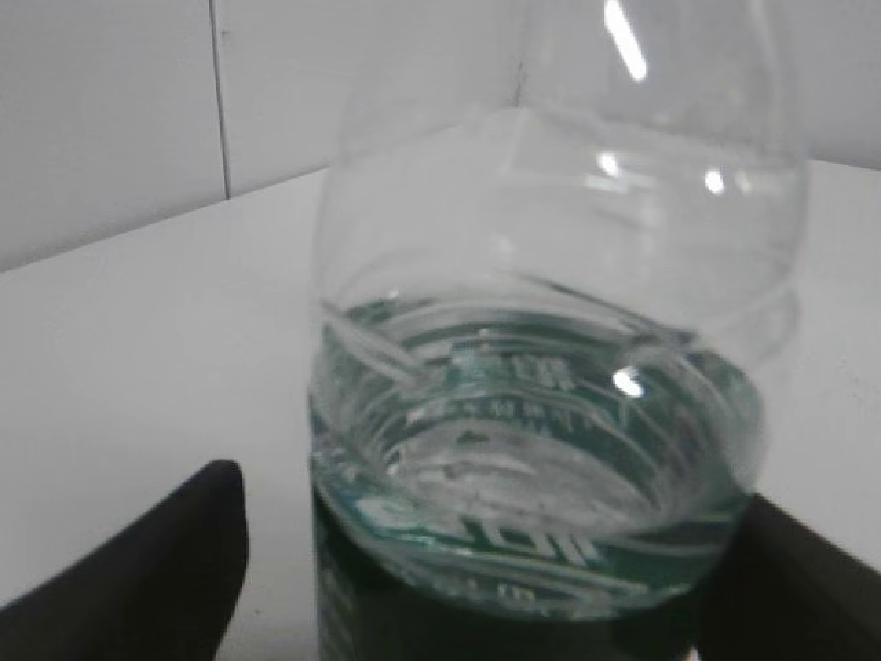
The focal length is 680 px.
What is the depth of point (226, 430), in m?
0.217
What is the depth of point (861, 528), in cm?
19.8
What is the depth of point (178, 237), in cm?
34.5
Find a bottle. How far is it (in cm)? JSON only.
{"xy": [560, 227], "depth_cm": 39.7}
